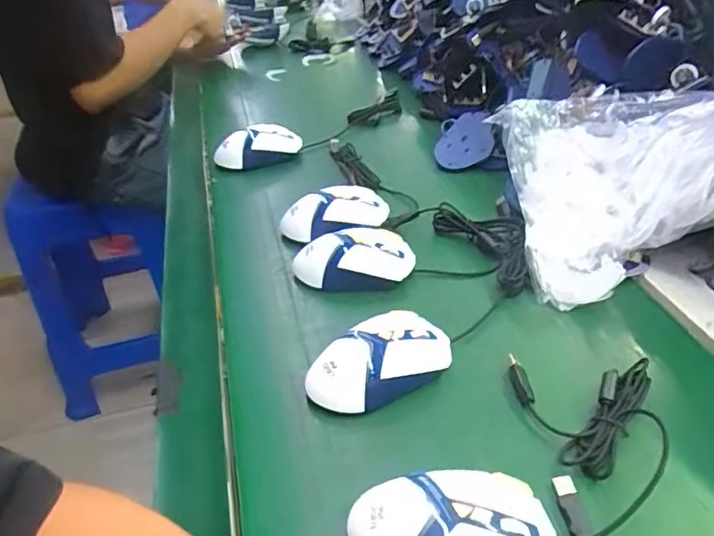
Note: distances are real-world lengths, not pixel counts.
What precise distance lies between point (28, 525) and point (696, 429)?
0.546m

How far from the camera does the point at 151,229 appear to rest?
119.6 centimetres

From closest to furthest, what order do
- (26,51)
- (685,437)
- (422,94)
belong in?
(685,437)
(422,94)
(26,51)

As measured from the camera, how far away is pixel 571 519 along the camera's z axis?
35.1 centimetres

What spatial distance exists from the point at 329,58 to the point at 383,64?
0.454ft

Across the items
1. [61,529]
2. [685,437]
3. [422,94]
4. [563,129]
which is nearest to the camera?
[61,529]

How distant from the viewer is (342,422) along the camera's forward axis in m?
0.428

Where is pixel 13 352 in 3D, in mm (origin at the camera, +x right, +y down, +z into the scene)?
(-1196, 294, 1896)

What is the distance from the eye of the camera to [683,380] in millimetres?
517

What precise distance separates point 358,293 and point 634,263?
0.945 feet

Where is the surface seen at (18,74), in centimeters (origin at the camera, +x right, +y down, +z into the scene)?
(-71.4, -40.9, 114.3)

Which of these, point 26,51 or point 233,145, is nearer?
point 233,145

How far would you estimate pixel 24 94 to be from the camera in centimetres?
114.4

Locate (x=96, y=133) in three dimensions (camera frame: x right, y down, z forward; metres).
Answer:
(-0.518, -0.267, 1.078)

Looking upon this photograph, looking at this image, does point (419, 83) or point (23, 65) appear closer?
point (419, 83)

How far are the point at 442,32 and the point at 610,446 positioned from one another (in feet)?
2.742

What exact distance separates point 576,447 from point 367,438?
0.152 meters

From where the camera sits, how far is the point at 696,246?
0.550 meters

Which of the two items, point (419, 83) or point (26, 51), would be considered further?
point (26, 51)

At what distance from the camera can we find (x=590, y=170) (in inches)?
24.27

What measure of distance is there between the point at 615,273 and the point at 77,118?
1.020 meters

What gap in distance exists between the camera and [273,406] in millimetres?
446

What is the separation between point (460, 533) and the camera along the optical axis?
0.311m
